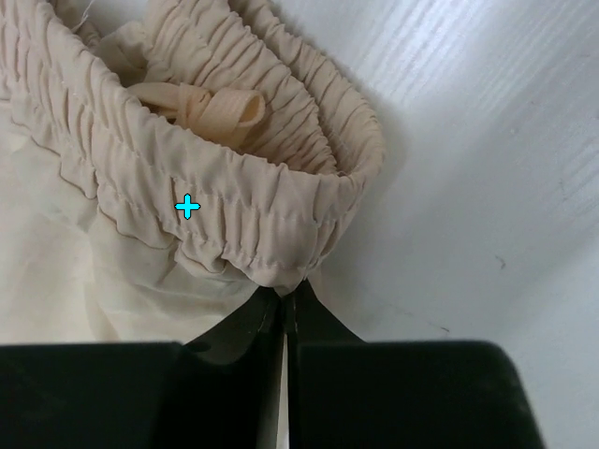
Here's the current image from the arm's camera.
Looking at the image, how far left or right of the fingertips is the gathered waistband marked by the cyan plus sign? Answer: 3.0 cm to the left.
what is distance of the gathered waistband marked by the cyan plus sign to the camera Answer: 11.4 cm.
